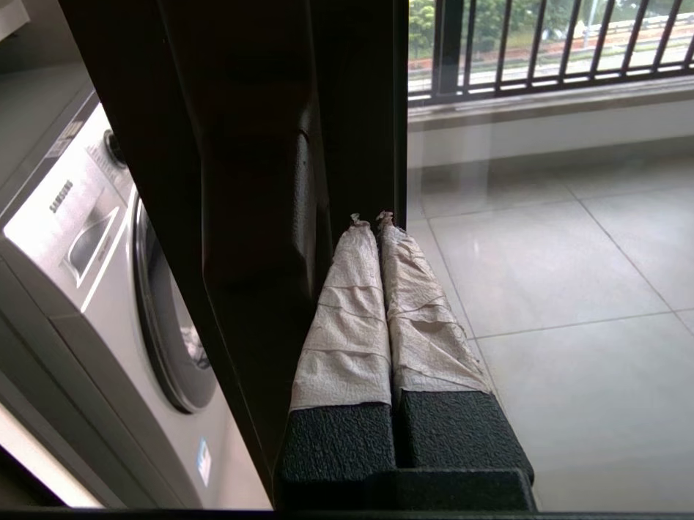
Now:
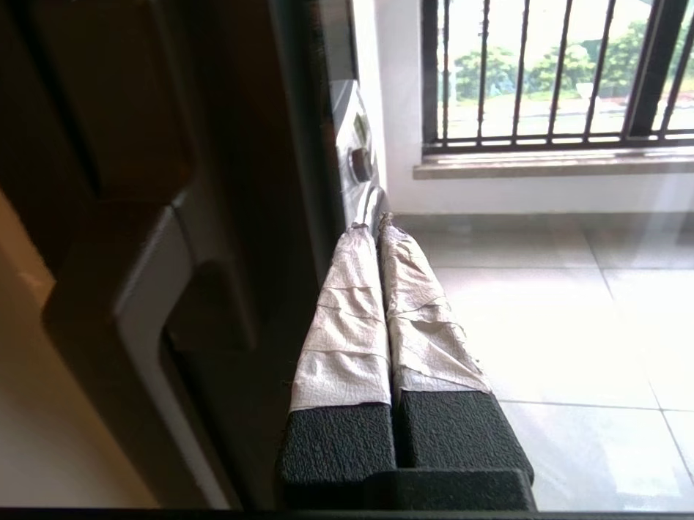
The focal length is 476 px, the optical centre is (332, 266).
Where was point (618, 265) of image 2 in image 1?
[443, 212]
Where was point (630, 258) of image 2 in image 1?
[453, 205]
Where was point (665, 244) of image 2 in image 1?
[480, 188]
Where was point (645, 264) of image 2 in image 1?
[465, 209]
